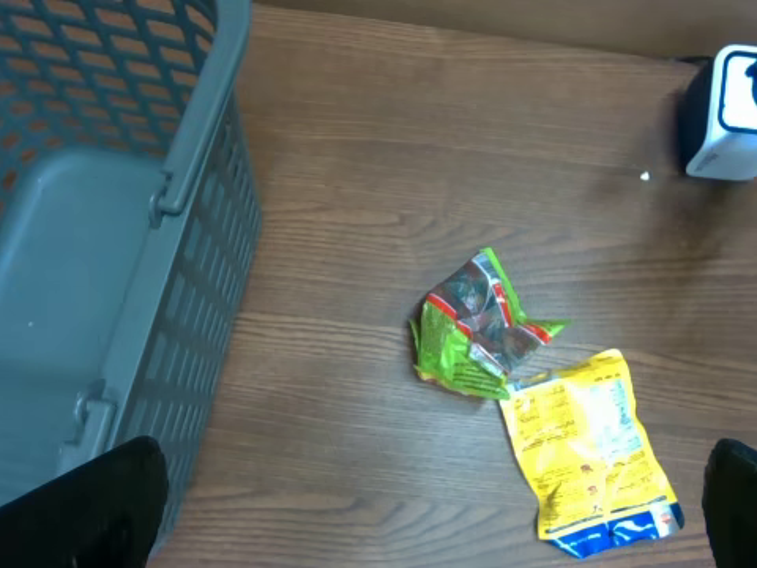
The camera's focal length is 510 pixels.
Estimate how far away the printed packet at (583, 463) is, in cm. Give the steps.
True span ≈ 12.4 cm
Edges: (529, 483), (647, 440)
Span in pixels = √((647 − 529)² + (483 − 440)²) = 126 px
Depth = focal length × true span ÷ span in pixels = 510 × 12.4 ÷ 126 = 50.2 cm
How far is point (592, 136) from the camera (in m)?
0.602
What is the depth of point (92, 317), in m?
0.472
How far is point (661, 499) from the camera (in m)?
0.478
